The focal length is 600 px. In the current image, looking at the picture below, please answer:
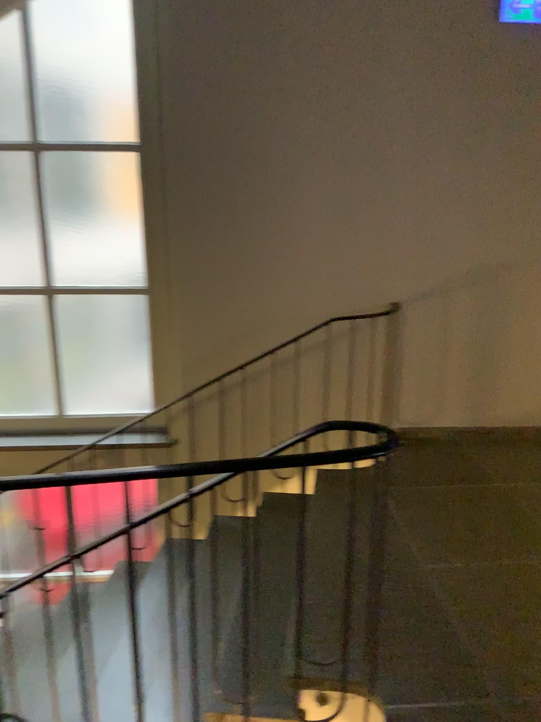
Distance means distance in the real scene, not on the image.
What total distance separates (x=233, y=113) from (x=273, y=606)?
2617 mm

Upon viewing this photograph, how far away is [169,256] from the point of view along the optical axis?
364 cm

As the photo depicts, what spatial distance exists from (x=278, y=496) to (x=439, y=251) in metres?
1.78

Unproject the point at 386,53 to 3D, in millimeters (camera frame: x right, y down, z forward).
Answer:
(663, -1700, 3395)

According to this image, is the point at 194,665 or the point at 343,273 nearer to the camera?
the point at 194,665

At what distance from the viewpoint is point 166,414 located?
3900mm

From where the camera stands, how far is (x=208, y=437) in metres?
3.87

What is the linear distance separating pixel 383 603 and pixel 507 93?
290 centimetres

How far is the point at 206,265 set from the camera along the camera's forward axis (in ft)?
11.9

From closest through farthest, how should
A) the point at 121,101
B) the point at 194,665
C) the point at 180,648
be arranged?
the point at 194,665 < the point at 180,648 < the point at 121,101

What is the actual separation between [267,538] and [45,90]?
2.90 m

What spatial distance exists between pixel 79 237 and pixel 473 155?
8.10ft

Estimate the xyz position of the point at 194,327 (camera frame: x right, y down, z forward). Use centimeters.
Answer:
(-47, -16, 373)

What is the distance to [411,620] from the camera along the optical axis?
7.32 feet

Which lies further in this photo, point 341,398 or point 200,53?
point 341,398

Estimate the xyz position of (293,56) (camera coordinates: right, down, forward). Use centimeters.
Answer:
(13, -167, 337)

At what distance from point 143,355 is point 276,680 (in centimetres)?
236

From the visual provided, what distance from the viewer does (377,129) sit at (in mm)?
3496

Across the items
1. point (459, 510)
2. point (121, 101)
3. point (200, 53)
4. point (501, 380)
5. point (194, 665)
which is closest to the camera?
point (194, 665)

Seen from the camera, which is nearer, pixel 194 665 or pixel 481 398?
pixel 194 665

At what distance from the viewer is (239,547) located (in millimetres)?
3203

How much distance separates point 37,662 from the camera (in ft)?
10.3

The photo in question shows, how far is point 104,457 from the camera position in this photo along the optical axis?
156 inches
